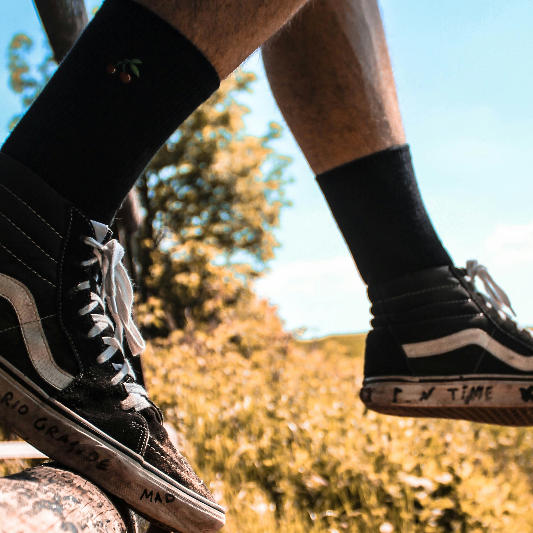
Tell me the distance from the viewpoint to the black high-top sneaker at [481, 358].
I'd estimate 38.5 in.

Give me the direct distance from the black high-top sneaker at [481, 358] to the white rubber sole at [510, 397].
Looks like 2.1 in.

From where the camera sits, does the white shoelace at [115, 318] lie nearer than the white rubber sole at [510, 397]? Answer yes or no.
Yes.

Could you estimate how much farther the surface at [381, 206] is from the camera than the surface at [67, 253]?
12.7 in farther.

